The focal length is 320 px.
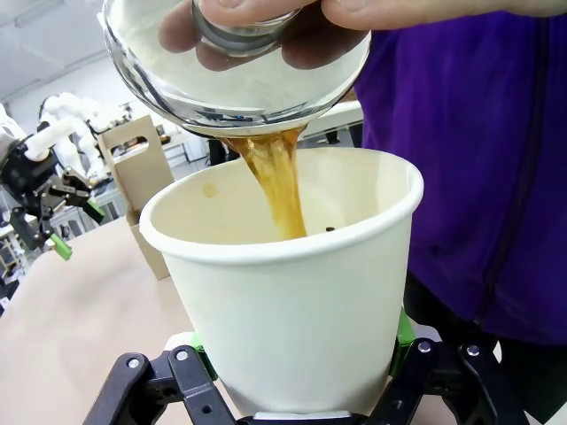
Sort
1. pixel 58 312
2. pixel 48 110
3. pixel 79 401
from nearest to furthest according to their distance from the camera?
pixel 79 401 → pixel 58 312 → pixel 48 110

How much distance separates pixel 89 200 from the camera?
43.9 cm

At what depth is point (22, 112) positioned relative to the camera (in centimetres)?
454.9

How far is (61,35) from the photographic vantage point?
10.412 ft

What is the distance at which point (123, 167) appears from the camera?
44.0cm

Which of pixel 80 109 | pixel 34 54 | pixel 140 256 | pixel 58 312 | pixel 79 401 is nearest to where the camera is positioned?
pixel 79 401

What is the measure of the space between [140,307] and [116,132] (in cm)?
25.6

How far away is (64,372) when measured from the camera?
0.294m

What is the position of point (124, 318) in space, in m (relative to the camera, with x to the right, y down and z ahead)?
(-0.208, 0.128, 0.375)

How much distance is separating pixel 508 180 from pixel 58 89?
22.556ft

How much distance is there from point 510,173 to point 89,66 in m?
6.758

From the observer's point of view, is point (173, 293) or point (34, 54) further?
point (34, 54)

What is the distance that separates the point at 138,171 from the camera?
45.5 cm

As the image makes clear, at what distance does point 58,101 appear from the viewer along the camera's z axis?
62.41 inches

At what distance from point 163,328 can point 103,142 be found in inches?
10.96

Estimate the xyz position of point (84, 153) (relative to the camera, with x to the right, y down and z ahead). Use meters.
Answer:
(-1.784, -0.602, 2.479)

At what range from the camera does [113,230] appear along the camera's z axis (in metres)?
0.704

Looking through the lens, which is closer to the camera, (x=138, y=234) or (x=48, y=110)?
(x=138, y=234)

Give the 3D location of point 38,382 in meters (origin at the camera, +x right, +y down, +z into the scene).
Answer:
(-0.302, 0.199, 0.279)

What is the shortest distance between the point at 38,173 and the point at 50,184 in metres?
0.038

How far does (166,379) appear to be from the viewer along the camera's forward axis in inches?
3.48

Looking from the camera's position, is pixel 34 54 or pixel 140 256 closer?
pixel 140 256

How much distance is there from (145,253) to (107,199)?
1.676m
